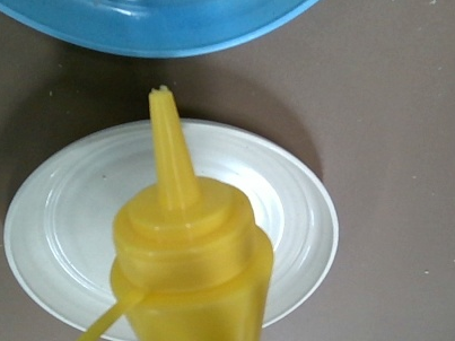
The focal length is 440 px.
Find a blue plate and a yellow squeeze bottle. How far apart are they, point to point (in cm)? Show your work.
Blue plate: at (143, 9), depth ≈ 18.2 cm
Yellow squeeze bottle: at (194, 254), depth ≈ 10.3 cm
Difference across the image ≈ 10.4 cm
Depth difference = 18.2 − 10.3 = 7.9 cm
Total distance = √(difference across the image² + depth difference²) = √(10.4² + 7.9²) = 13.1 cm
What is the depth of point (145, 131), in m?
0.216
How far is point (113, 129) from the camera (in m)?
0.207
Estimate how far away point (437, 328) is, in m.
0.435
